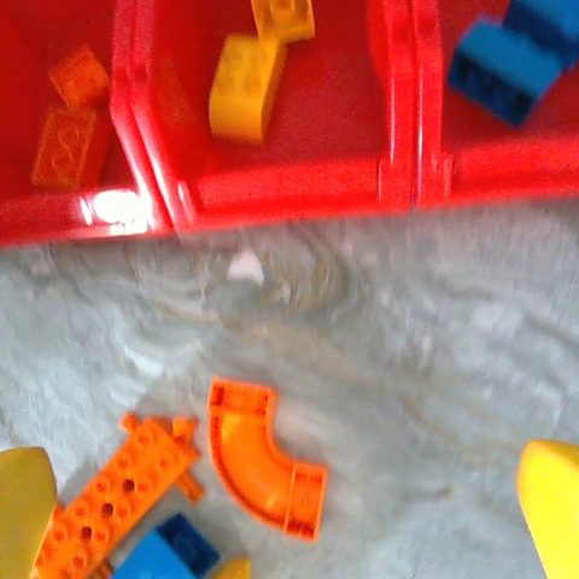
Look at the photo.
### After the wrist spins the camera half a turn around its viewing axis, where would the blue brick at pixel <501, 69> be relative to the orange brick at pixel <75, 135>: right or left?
left

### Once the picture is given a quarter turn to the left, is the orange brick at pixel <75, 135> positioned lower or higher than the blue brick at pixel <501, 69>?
lower

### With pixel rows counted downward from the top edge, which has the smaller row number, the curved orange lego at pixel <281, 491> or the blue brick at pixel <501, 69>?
the blue brick

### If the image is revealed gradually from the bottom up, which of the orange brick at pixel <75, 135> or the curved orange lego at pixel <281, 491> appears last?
the orange brick

